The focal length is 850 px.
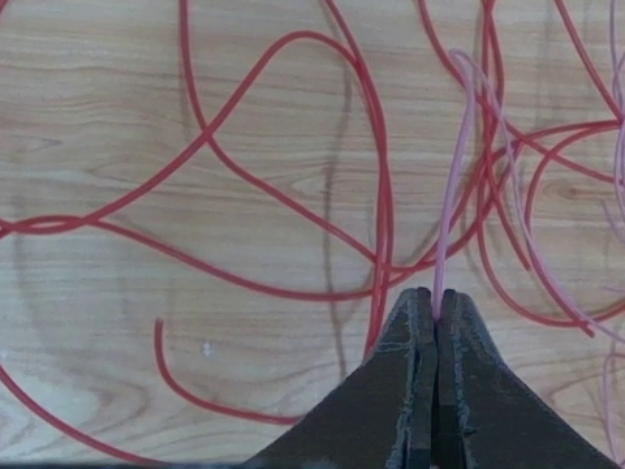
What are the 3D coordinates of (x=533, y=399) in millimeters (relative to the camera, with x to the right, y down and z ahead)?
(25, 19, 94)

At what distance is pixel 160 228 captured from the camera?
0.803 feet

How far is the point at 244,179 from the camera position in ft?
0.760

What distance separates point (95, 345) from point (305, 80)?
0.312 feet

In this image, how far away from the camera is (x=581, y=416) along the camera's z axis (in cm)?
27.3

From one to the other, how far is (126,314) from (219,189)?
0.140ft

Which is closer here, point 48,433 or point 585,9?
point 48,433

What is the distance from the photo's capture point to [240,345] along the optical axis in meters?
0.249

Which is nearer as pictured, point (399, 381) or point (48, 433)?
point (399, 381)

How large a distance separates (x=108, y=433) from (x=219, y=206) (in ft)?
0.225

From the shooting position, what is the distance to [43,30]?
9.38 inches

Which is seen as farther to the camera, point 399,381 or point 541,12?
point 541,12

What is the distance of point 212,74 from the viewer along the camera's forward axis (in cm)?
24.7

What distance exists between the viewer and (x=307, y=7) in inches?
9.97

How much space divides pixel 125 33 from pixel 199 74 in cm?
2.3

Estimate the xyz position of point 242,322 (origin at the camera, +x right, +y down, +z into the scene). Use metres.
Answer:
(-0.019, 0.025, 0.250)

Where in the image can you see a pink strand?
(457, 173)

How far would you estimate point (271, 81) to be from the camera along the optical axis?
25.1cm
